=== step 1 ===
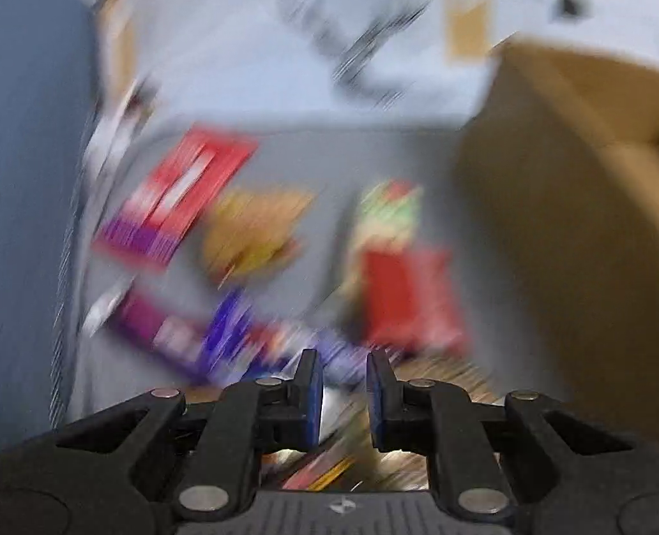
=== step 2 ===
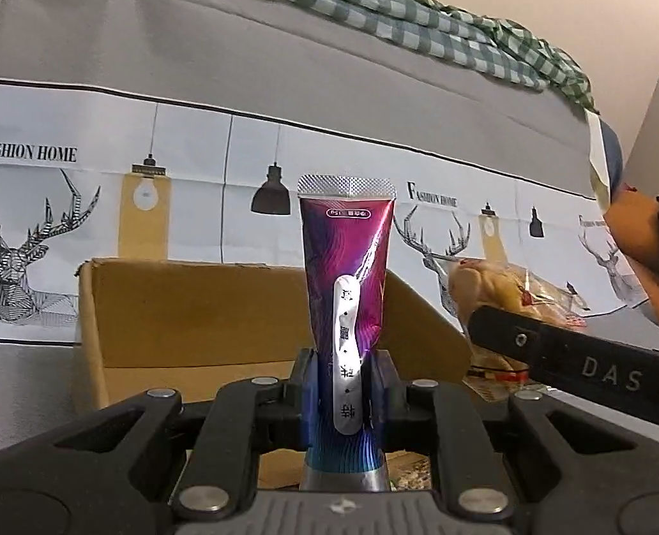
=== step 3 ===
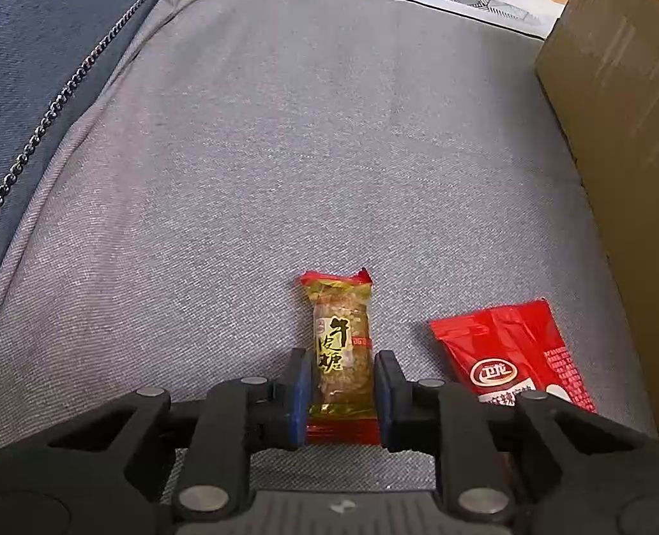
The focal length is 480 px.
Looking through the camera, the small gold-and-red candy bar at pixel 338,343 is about 16.7 centimeters away.
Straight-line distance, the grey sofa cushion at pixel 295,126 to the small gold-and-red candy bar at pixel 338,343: 14.9 centimeters.
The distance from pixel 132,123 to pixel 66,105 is 4.1 centimeters.
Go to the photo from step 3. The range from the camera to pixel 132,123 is 24.5 centimeters.
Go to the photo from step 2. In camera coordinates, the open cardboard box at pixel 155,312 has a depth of 34.2 centimeters.
